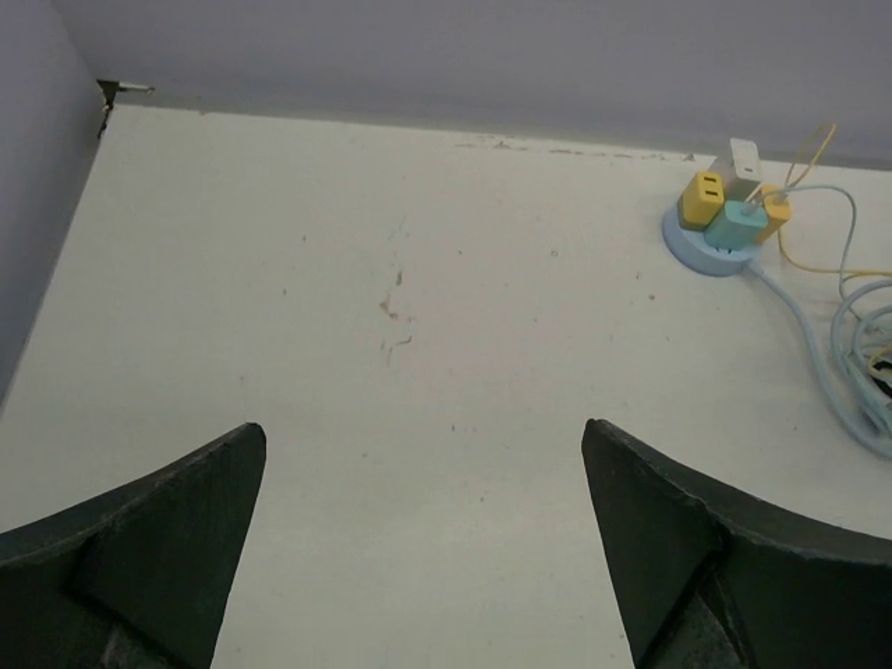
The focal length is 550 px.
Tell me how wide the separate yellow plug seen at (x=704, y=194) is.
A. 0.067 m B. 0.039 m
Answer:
B. 0.039 m
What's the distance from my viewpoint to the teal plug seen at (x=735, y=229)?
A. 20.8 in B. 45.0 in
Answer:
A. 20.8 in
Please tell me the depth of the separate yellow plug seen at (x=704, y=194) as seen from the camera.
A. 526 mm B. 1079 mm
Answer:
A. 526 mm
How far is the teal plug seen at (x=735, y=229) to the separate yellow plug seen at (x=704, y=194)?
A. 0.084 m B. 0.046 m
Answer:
B. 0.046 m
